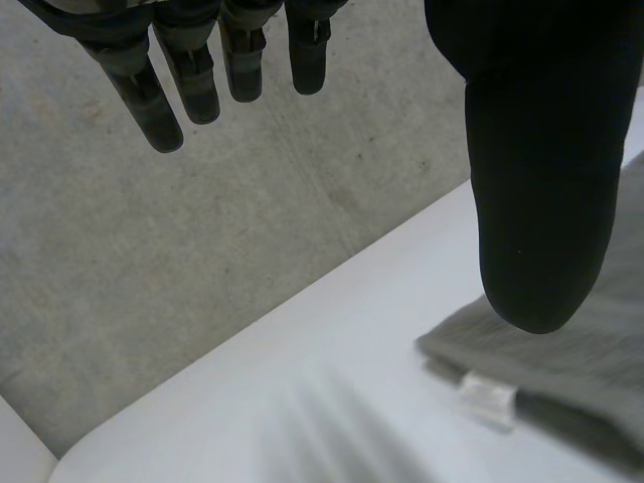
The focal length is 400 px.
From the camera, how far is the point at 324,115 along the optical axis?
69.8cm

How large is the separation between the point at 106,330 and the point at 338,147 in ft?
1.602

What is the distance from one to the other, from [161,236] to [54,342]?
220mm

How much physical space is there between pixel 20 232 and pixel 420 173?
66.8 centimetres

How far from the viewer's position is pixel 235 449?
0.376m

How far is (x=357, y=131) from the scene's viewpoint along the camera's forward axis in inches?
28.34

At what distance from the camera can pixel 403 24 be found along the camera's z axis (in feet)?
2.406

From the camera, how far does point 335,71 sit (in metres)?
0.698

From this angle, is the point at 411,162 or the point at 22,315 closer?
the point at 22,315

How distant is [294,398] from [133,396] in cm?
35.8

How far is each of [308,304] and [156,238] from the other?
262mm

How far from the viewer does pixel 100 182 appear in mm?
591

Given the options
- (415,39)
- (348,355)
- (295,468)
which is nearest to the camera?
(295,468)

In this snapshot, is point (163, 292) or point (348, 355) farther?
point (163, 292)

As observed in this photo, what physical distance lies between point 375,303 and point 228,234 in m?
0.279

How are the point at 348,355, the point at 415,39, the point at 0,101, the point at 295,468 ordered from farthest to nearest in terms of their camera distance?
the point at 415,39, the point at 0,101, the point at 348,355, the point at 295,468

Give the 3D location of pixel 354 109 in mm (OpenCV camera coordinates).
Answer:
(57, -246, 715)

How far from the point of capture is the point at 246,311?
0.677 metres

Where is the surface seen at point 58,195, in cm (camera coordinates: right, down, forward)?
(-38.8, -7.2, 57.5)

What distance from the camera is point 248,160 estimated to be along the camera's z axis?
0.660 metres

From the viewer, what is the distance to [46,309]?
58.1 centimetres

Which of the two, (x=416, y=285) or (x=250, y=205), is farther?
(x=250, y=205)

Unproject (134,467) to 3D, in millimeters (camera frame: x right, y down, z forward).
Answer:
(-213, 251, 441)
